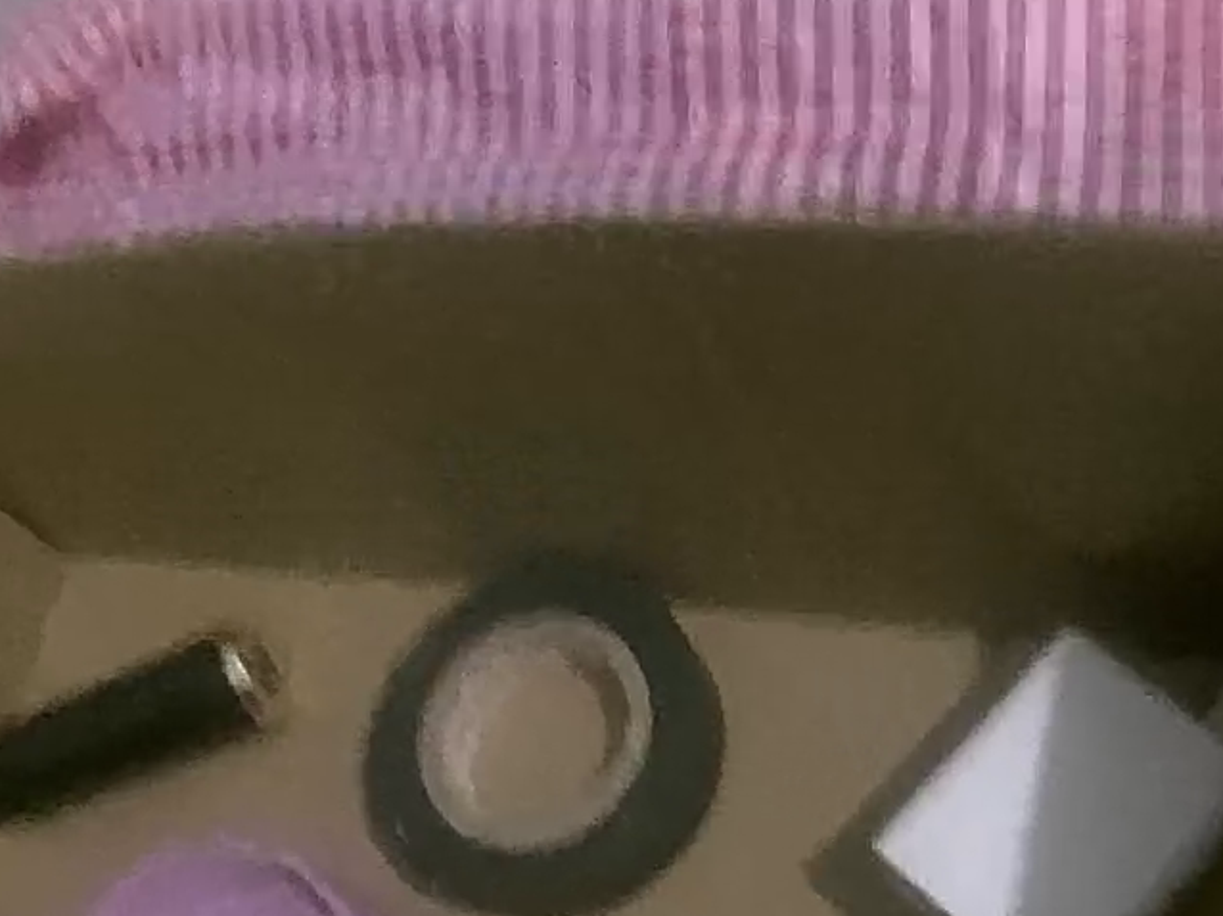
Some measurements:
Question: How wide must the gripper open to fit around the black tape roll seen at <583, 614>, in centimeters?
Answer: 6.7 centimeters

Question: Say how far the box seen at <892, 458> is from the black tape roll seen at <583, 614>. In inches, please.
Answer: 3.0 inches

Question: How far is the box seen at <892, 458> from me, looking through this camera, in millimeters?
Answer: 200 millimeters

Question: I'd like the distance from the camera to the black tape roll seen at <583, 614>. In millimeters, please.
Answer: 261 millimeters

